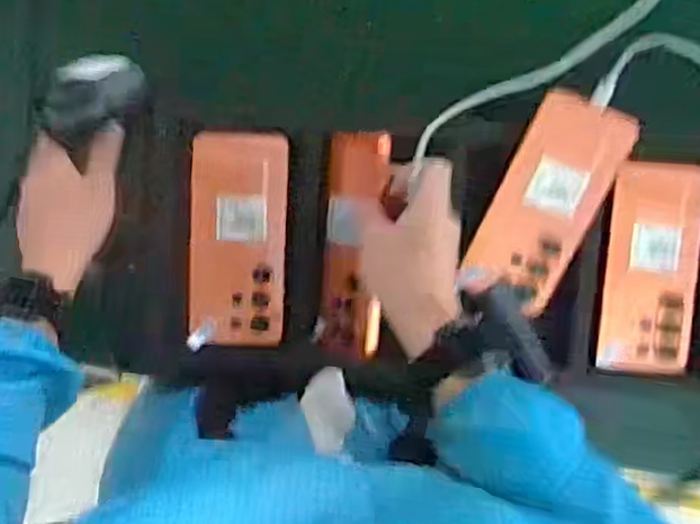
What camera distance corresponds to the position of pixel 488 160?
0.614 m

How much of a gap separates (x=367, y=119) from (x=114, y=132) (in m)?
0.198

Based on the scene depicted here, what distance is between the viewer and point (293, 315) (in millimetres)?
618

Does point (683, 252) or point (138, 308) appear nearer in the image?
point (138, 308)

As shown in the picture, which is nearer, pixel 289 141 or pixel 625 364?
pixel 289 141

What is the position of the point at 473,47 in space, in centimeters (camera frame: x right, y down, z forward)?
(8.5, -15.4, 55.5)

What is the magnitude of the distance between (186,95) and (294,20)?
0.101 m

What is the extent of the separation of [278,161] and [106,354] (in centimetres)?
20.7

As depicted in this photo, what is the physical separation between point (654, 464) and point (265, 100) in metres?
0.545

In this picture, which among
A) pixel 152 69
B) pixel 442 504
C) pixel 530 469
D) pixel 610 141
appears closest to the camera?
pixel 442 504

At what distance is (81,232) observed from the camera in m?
0.538

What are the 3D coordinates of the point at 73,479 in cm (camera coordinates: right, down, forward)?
(-20.8, 16.4, 54.2)

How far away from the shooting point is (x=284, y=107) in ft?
1.957

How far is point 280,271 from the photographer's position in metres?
0.616

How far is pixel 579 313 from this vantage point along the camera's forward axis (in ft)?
2.169

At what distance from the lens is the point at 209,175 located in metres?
0.595

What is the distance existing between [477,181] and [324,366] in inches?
7.55

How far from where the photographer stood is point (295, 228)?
0.617m

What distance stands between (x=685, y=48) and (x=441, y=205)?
0.220 m

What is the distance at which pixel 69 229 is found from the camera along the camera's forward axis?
0.535m

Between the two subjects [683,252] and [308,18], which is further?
[683,252]

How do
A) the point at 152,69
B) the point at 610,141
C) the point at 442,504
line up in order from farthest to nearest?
the point at 610,141
the point at 152,69
the point at 442,504

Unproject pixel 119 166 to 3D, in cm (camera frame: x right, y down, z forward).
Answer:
(-18.0, -7.4, 56.4)
